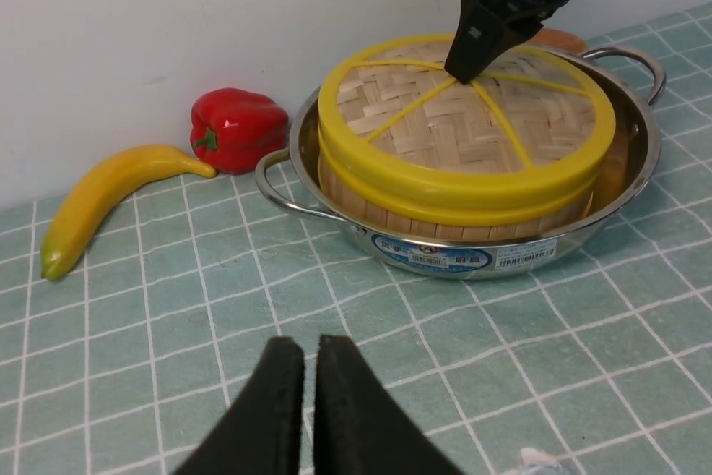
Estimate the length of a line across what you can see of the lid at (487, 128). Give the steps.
Real span: about 21.2 cm
Opposite edges: (320, 128), (614, 128)
Apparent span = 614 - 320 = 294 px
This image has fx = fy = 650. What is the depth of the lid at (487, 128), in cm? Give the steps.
Depth = focal length * real span / apparent span = 650 * 21.2 / 294 = 46.9 cm
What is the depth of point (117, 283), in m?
0.55
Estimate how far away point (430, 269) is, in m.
0.47
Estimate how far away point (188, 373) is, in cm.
46.4
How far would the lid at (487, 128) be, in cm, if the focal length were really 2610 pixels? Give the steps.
Depth = focal length * real span / apparent span = 2610 * 21.2 / 294 = 188.2 cm
